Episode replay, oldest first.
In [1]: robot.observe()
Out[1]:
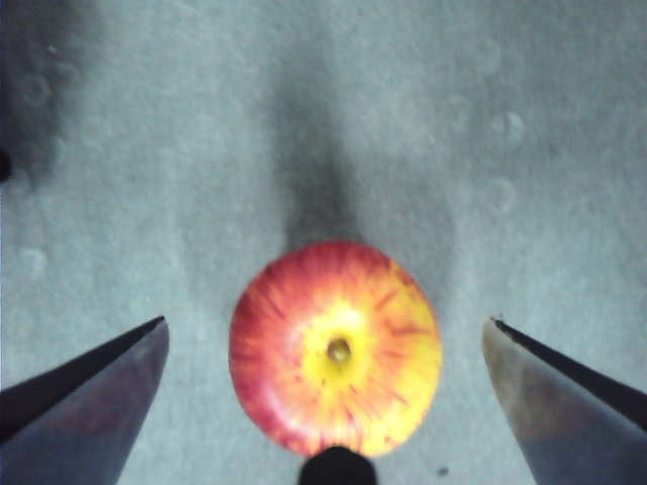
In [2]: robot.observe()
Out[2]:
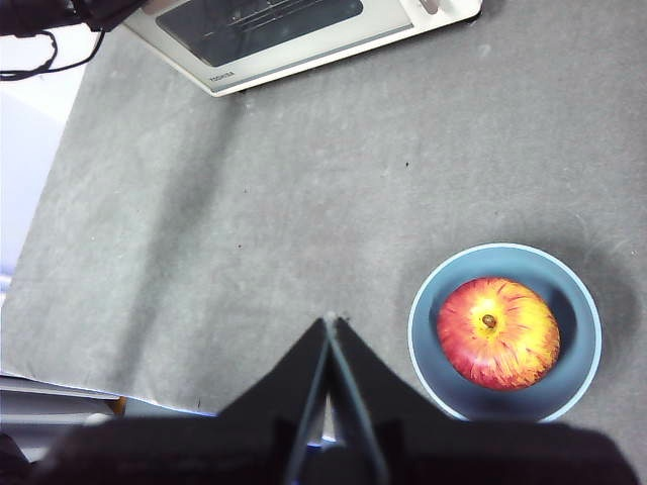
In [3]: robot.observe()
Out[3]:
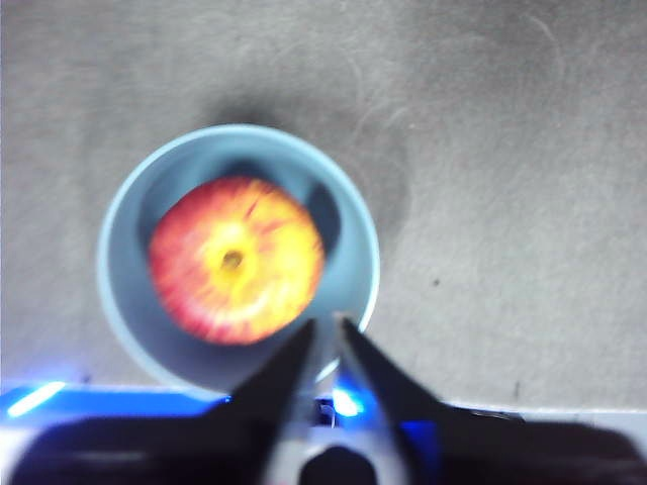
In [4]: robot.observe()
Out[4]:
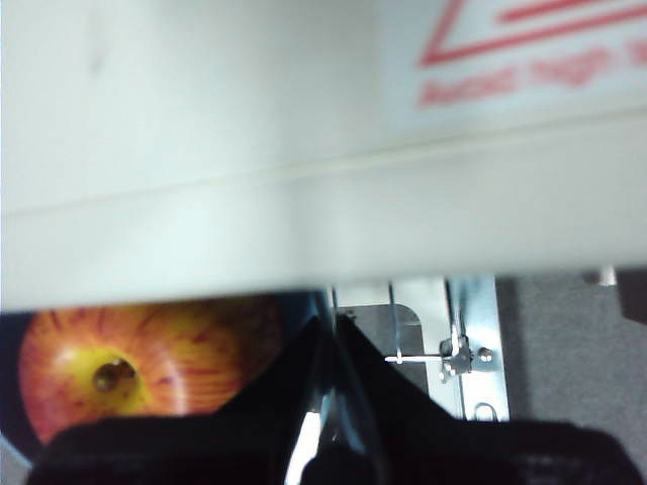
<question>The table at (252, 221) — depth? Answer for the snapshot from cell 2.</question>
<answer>The table at (252, 221) sits about 53.7 cm away.</answer>
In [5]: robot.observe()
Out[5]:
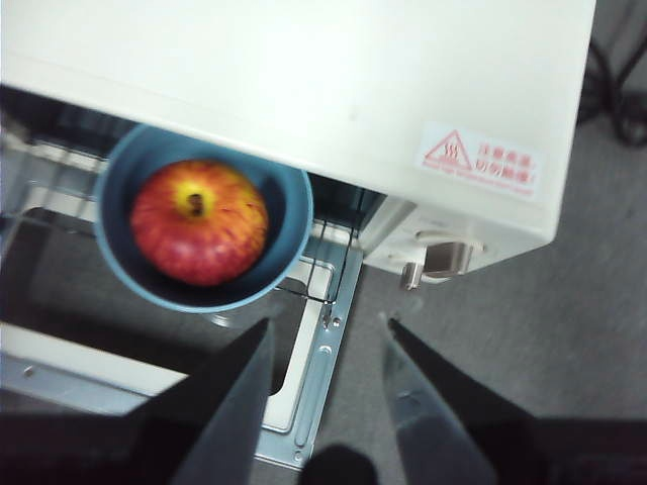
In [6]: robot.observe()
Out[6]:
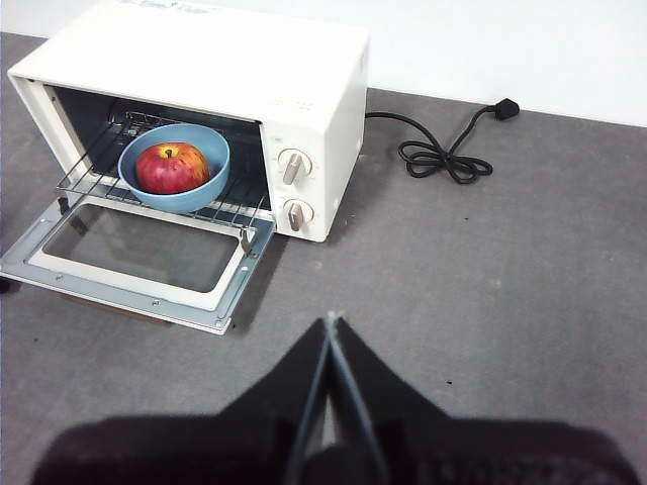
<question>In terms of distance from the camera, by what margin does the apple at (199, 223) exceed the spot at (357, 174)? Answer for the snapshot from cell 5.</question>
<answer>Around 4.7 cm, I think.</answer>
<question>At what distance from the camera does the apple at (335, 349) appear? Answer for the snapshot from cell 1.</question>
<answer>14.5 cm from the camera.</answer>
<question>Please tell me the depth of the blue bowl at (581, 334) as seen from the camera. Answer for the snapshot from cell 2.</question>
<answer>Estimated at 29.2 cm.</answer>
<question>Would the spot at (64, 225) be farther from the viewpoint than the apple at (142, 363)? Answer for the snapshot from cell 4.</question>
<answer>No</answer>
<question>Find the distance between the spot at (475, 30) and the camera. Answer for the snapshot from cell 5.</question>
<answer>21.4 cm from the camera.</answer>
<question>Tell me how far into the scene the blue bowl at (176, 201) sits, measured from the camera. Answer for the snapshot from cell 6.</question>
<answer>Roughly 47.7 cm.</answer>
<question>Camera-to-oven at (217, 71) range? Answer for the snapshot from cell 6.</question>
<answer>Estimated at 49.0 cm.</answer>
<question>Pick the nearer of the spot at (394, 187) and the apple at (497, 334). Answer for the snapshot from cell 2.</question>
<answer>The apple at (497, 334), it seems.</answer>
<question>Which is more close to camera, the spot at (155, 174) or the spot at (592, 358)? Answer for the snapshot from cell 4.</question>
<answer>Closer: the spot at (155, 174)</answer>
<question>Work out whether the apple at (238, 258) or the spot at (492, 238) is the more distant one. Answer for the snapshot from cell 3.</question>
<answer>Looks like the spot at (492, 238).</answer>
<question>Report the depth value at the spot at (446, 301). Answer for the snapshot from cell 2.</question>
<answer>Looks like 31.7 cm.</answer>
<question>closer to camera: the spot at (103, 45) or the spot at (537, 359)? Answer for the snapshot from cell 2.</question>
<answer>The spot at (537, 359) is in front.</answer>
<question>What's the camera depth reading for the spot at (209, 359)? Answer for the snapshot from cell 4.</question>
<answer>It's about 11.8 cm away.</answer>
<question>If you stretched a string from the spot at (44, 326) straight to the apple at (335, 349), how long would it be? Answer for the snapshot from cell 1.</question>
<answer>approx 15.8 cm</answer>
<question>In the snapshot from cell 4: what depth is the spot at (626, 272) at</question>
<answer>That's 8.6 cm.</answer>
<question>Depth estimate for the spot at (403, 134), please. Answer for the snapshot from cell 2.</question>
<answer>I'd estimate 45.7 cm.</answer>
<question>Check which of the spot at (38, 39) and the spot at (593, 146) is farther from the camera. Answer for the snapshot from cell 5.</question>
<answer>The spot at (593, 146) is the more distant one.</answer>
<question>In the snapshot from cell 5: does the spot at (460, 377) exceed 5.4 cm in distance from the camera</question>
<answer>Yes</answer>
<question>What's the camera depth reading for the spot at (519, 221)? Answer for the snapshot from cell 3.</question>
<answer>Around 24.8 cm.</answer>
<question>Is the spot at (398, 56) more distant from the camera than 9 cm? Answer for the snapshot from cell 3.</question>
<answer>Yes</answer>
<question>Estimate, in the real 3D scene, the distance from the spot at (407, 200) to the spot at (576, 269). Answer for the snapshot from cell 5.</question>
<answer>Just about 28.6 cm.</answer>
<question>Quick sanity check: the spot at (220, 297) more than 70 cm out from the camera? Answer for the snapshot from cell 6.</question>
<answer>No</answer>
